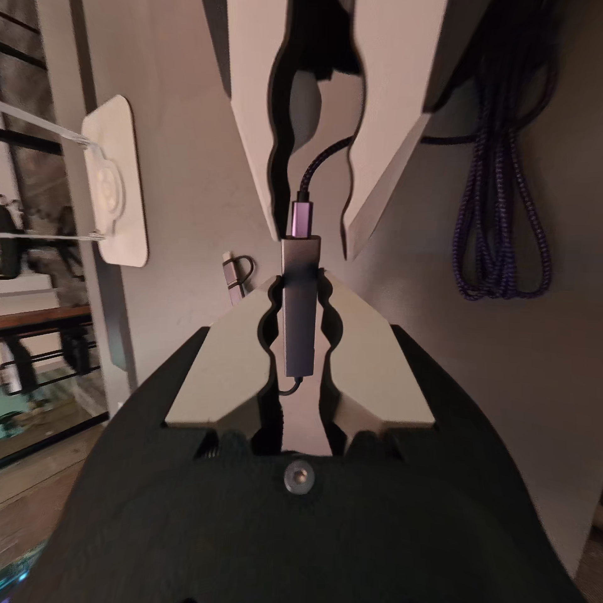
Of the point at (66,282) and the point at (284,99), the lower depth value goes to the point at (284,99).
Going straight from the point at (32,154) to the point at (338,212) covers 4228 mm.
Of the point at (338,212) and the point at (576,203), the one sitting further away is the point at (338,212).
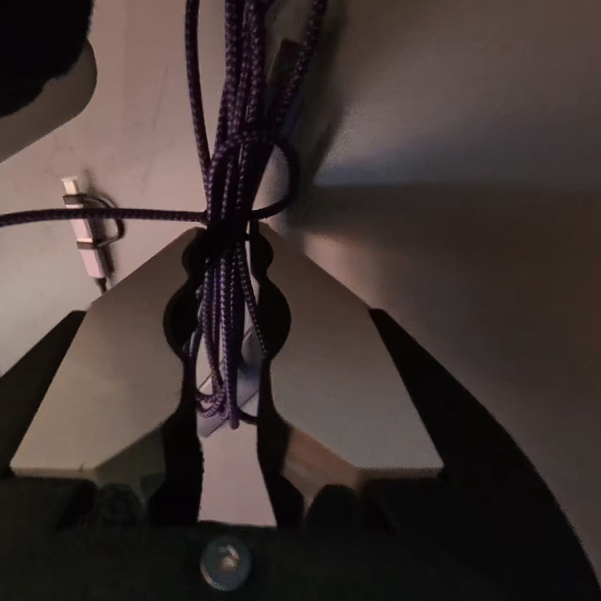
Of the point at (228,290) and the point at (19,316), the lower depth value goes to the point at (228,290).
Going straight from the point at (91,369) to the point at (228,290) covers 68 mm.
Of the point at (102,38) and the point at (91,369), the one sitting further away is the point at (102,38).
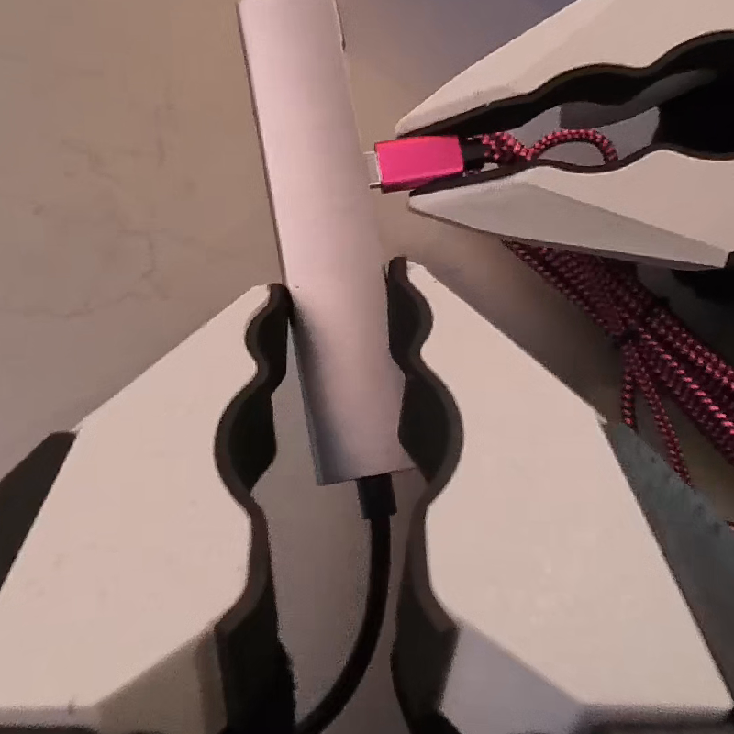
Of the point at (181,693) and the point at (79,316), the lower depth value goes to the point at (181,693).
Going straight from the point at (383,178) to the point at (672,616) covers 107 mm.
Of the point at (478,450) and the point at (669,451), the one sitting further away is the point at (669,451).
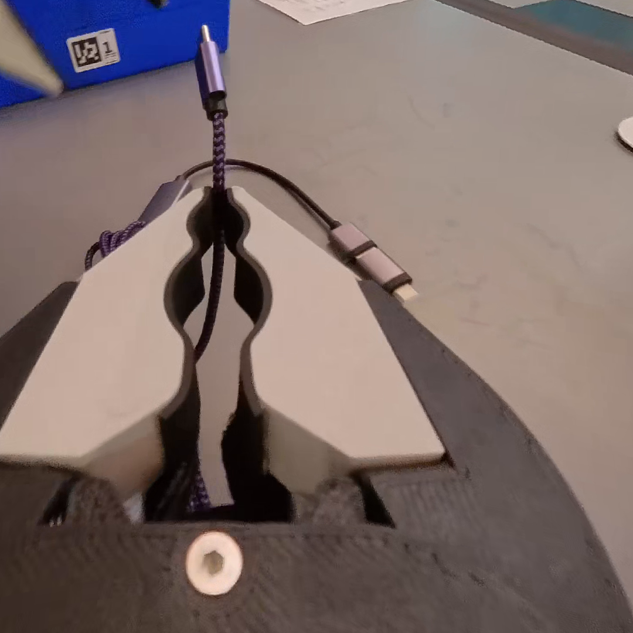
Of the point at (407,51) and the point at (10,465), the lower depth value goes to the point at (10,465).
Going straight from the point at (162,323) to the point at (276,58) covers 418 mm.
Of the point at (441,554) and the point at (258,238), the one sitting further away is the point at (258,238).
